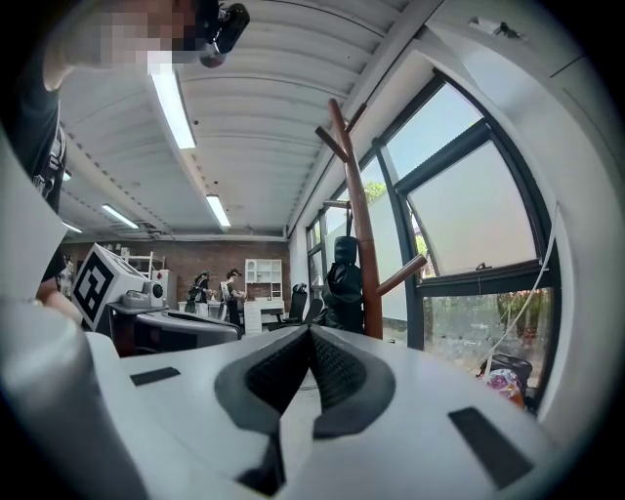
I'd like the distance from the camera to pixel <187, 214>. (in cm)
Approximately 277.9 centimeters.
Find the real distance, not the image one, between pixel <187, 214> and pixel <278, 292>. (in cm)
Approximately 299.7 centimeters.
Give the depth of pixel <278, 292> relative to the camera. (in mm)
Approximately 3849 millimeters.
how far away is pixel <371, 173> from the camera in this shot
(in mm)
Approximately 1504 millimeters.
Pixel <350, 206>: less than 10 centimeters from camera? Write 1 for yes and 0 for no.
0
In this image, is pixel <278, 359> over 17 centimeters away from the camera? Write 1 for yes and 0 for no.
0
